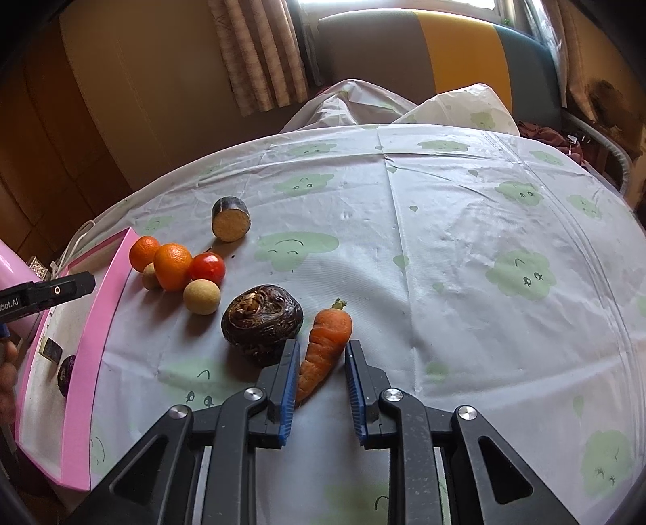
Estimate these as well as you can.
* **farther from viewpoint the surface at (288,159) vs the surface at (208,271):** surface at (288,159)
* **camera-to-surface at (479,193) distance (centimetres):** 19.2
* **Euclidean distance the surface at (288,159) to the surface at (479,193) (centimetres):** 23.6
* **the surface at (126,282) rearward offset from the surface at (490,250) (centimetres):** 7.0
* **the surface at (406,342) distance to camera (centimetres):** 12.6
* **estimated depth of the surface at (451,121) (centimetres):** 38.3
* **the surface at (406,342) distance from the surface at (451,121) (centimetres):** 50.0
